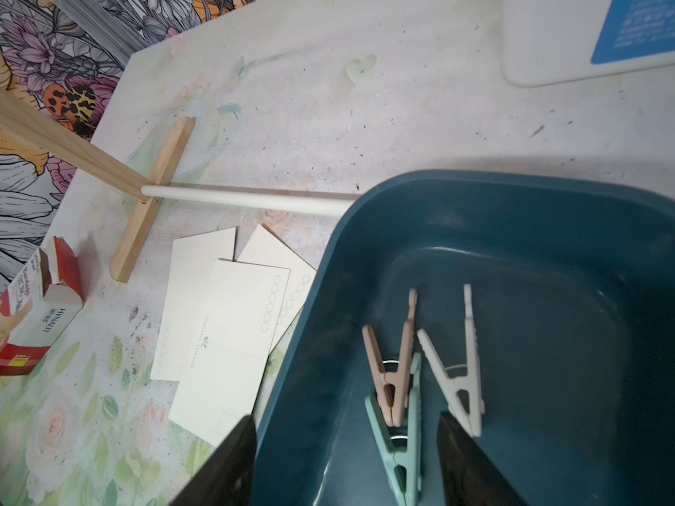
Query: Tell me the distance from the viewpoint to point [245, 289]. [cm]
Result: 27.1 cm
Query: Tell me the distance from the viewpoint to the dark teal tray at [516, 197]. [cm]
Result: 13.3 cm
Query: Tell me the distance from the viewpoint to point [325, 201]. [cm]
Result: 23.4 cm
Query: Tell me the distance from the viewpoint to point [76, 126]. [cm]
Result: 58.8 cm
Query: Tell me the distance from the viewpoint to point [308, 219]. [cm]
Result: 26.7 cm
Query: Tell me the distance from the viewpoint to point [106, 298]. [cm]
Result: 37.5 cm
